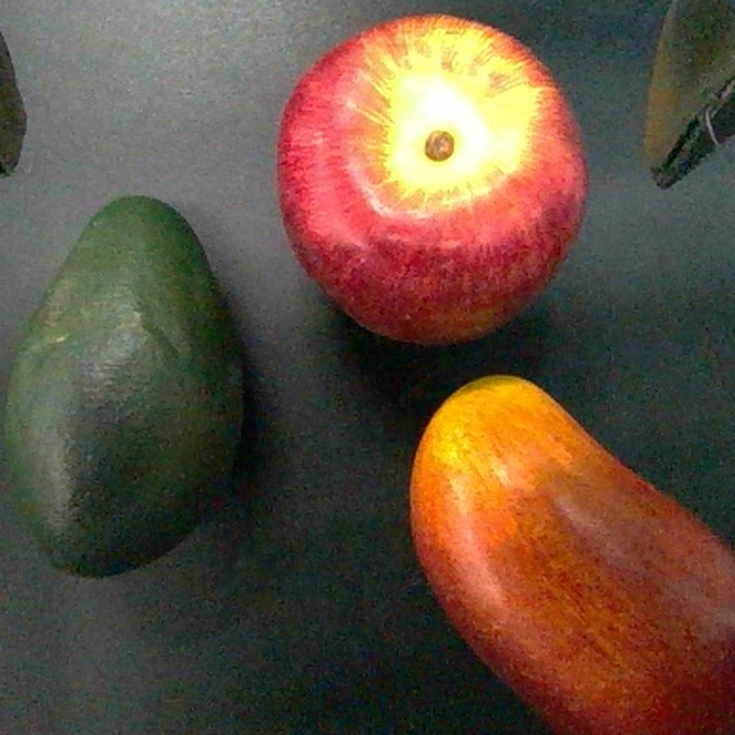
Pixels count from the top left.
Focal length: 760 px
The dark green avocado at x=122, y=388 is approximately 54 mm in width.
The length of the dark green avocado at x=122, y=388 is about 95 mm.
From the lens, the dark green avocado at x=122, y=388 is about 171 mm away.
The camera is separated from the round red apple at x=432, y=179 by 164 mm.
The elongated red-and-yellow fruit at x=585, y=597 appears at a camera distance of 171 mm.
